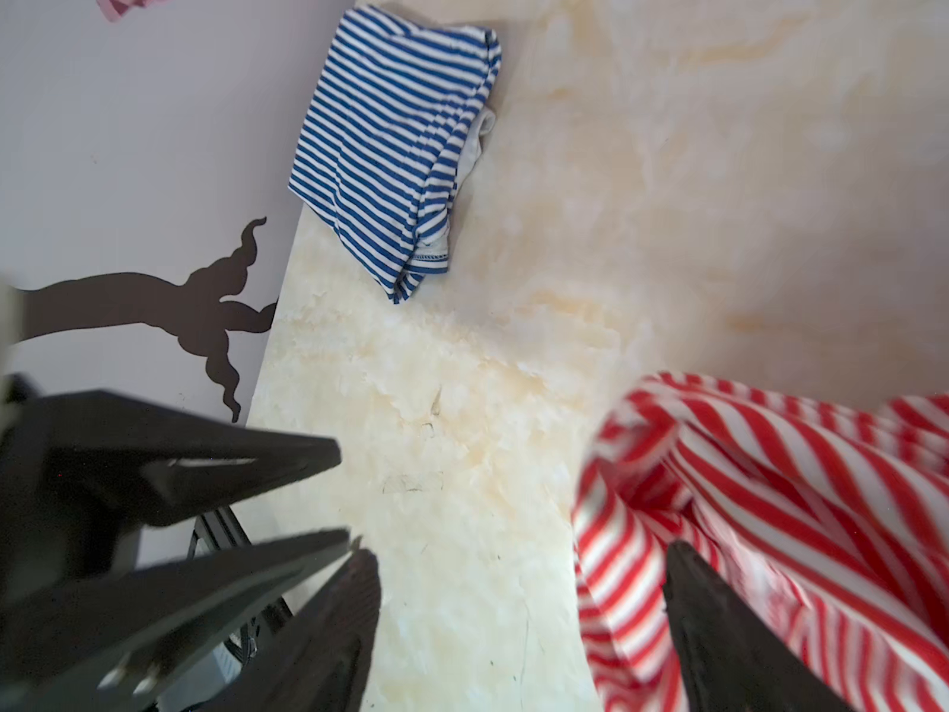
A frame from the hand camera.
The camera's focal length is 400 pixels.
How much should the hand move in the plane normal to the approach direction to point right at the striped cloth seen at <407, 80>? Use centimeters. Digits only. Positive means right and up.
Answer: [-8.8, 11.8]
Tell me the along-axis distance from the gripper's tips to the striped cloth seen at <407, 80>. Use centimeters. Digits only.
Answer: 31.7
